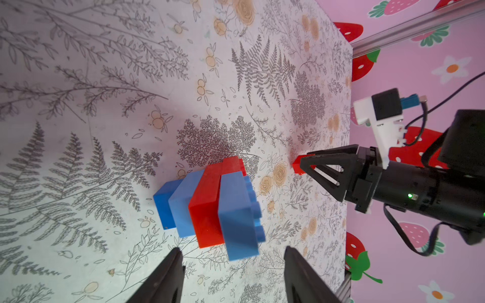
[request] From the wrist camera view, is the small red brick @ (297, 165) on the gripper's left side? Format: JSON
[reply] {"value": false}
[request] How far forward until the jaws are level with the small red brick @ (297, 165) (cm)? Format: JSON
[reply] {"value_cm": 21.5}
